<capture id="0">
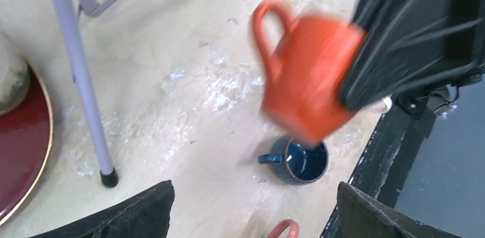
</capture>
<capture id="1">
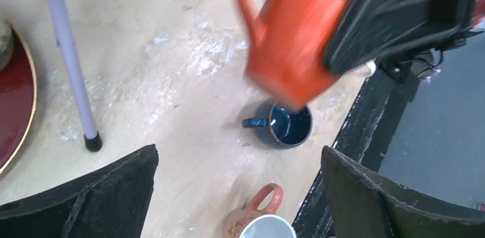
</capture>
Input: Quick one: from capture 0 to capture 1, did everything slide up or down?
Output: Up
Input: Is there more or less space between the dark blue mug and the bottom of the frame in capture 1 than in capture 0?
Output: More
